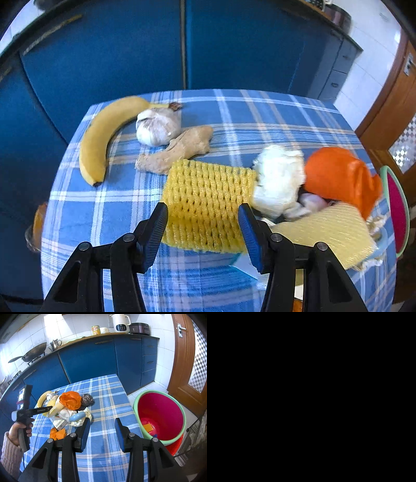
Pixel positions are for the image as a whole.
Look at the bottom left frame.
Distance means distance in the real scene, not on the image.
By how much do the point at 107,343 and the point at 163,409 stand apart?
2.097 ft

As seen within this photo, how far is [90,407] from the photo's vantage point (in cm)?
29.2

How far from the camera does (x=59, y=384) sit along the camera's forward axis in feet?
1.927

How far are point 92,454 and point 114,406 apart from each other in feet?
0.567

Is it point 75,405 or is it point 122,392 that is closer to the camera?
point 75,405

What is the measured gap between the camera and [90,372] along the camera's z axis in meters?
0.649

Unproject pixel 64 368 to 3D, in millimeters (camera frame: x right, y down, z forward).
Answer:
(-295, -242, 531)

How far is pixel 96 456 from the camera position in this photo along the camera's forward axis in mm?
164

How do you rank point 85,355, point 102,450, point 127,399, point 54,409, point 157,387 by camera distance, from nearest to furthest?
1. point 102,450
2. point 54,409
3. point 127,399
4. point 85,355
5. point 157,387

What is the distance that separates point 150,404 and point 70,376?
603 millimetres

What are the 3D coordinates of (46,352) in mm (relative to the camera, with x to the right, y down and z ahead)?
(-733, -610, 696)

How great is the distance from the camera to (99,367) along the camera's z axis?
657 mm

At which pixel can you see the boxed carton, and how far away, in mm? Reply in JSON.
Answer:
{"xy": [59, 424], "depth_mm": 236}

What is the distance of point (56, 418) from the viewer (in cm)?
25.6

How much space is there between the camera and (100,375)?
2.332 feet

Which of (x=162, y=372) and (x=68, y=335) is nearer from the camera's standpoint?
(x=68, y=335)

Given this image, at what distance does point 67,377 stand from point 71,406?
44.1 centimetres

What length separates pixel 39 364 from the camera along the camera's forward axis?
40.7 cm
